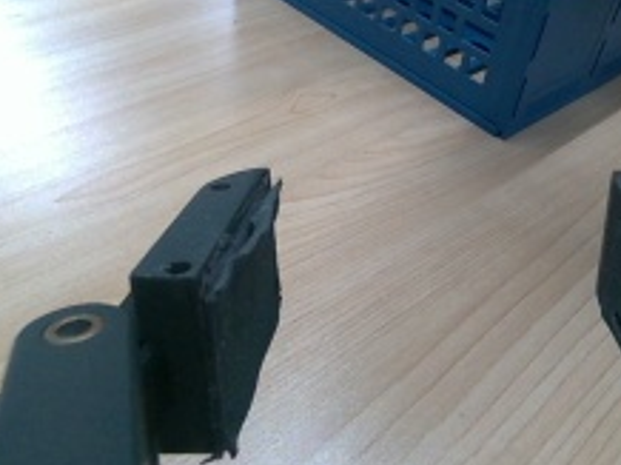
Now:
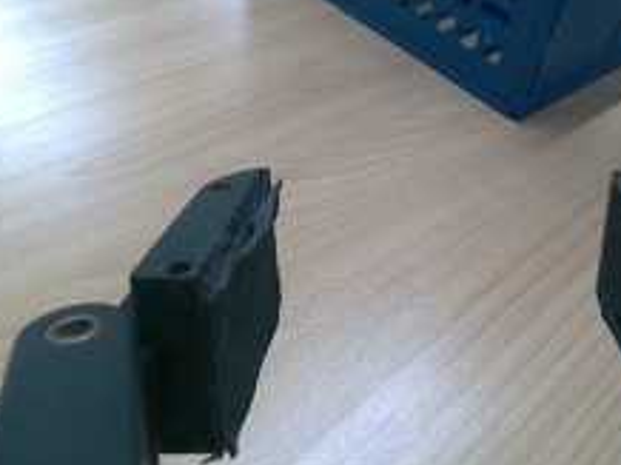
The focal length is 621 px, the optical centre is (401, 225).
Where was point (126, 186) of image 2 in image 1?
[113, 212]
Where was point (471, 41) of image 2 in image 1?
[456, 61]
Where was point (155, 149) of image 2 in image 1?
[142, 174]
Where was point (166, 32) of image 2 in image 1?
[155, 56]
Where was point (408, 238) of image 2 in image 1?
[393, 259]
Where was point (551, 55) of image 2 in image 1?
[535, 74]
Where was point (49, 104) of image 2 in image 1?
[38, 129]
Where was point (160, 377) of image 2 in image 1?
on the gripper
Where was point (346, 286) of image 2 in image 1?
[330, 309]
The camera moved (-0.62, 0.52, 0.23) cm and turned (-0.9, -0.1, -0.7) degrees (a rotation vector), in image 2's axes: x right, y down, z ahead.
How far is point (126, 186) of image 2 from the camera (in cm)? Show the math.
In image 1: (113, 212)
Lens distortion: small
Without the rotation = (113, 212) rotated by (0.9, 0.1, 0.7) degrees = (114, 199)
Disparity in y = 199 - 186 = 13 px
Pixels from centre = 199 - 225 = -26 px
Depth = (focal length * move down - pixels from centre * move ahead) / disparity = (621 * 0.52 - (-26) * 0.23) / 13 = (322.92 - (-5.98)) / 13 = 328.9 / 13 = 25.3 cm
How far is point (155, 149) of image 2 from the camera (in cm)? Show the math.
In image 1: (142, 174)
Lens distortion: small
Without the rotation = (142, 174) rotated by (0.9, 0.1, 0.7) degrees = (144, 161)
Disparity in y = 161 - 149 = 12 px
Pixels from centre = 161 - 225 = -64 px
Depth = (focal length * move down - pixels from centre * move ahead) / disparity = (621 * 0.52 - (-64) * 0.23) / 12 = (322.92 - (-14.72)) / 12 = 337.64 / 12 = 28.1 cm
